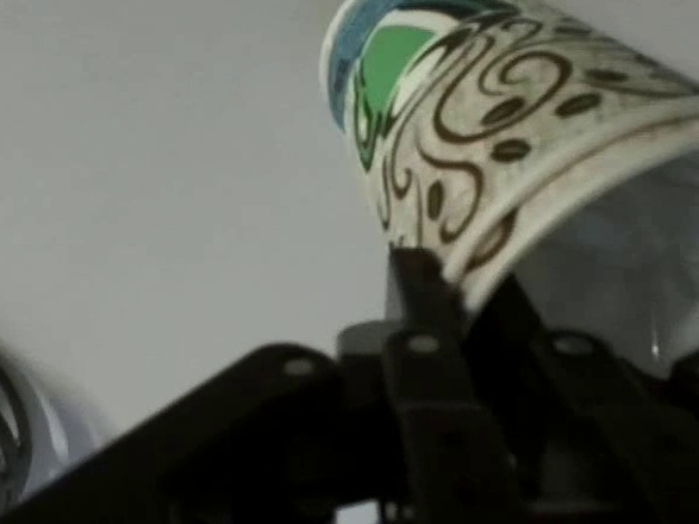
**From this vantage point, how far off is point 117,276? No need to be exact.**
31 cm

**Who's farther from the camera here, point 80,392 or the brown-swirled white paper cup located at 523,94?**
Point 80,392

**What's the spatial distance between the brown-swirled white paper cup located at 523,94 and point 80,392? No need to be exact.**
24 cm

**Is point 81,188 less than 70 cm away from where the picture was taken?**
Yes

